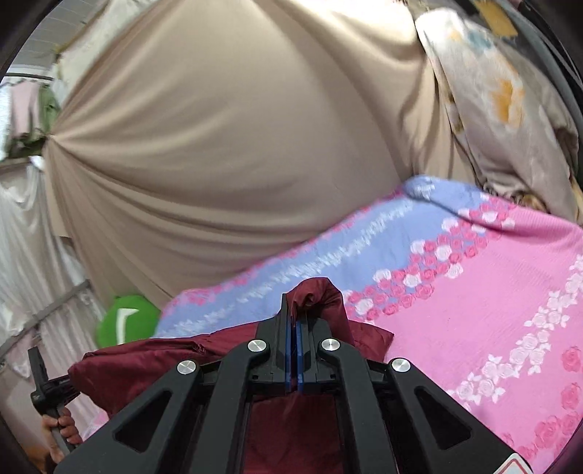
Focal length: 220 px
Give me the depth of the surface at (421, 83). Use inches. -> 19.5 inches
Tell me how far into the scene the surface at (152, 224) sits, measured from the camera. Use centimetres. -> 64.6 centimetres
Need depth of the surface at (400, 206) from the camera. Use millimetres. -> 576 millimetres
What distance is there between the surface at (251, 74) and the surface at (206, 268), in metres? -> 0.667 metres
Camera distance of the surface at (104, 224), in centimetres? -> 66.1 centimetres
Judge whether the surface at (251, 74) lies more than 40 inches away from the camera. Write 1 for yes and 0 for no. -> 0
